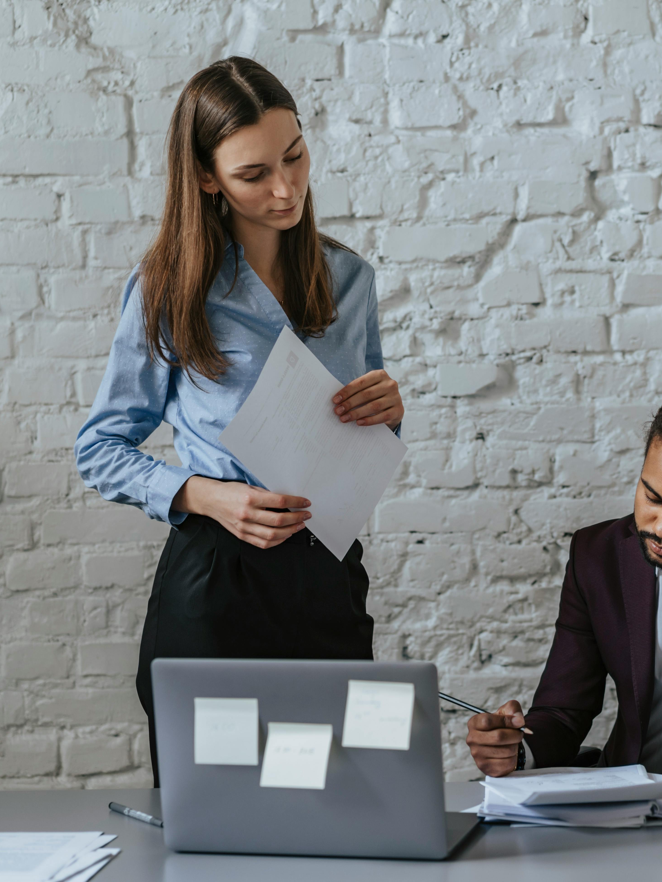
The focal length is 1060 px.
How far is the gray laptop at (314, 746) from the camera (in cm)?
117.8
